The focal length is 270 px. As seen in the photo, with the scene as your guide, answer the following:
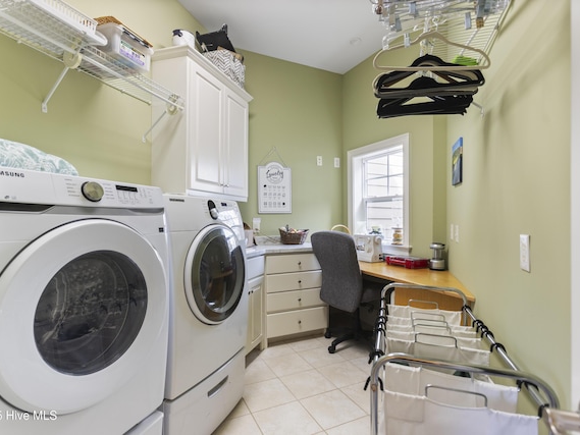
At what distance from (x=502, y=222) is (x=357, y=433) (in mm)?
1296

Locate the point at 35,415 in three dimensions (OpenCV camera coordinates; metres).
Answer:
(-0.67, 0.52, 0.70)

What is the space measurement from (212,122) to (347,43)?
172 cm

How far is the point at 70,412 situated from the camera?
2.51ft

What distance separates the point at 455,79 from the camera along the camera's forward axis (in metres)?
1.20

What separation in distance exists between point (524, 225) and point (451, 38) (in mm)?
1374

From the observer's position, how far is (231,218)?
5.33 ft

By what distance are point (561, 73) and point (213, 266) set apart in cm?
147

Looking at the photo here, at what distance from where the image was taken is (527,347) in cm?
82

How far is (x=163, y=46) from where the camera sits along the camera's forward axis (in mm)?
2068

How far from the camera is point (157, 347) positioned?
3.42 feet

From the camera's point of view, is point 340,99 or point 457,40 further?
point 340,99

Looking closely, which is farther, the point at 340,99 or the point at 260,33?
the point at 340,99

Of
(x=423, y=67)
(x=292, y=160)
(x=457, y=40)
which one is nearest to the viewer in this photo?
(x=423, y=67)

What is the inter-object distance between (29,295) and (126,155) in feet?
4.56

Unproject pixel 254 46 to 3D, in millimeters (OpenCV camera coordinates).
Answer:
(-375, -1804, 2820)

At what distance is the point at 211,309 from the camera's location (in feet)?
4.42

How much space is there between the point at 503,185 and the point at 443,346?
2.13 feet

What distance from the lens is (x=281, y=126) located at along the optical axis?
3.09m

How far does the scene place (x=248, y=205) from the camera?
292 centimetres

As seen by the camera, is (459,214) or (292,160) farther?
(292,160)

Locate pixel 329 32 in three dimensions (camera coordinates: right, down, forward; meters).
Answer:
(0.39, -1.80, 2.60)

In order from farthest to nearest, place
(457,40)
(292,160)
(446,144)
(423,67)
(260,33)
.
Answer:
1. (292,160)
2. (260,33)
3. (446,144)
4. (457,40)
5. (423,67)
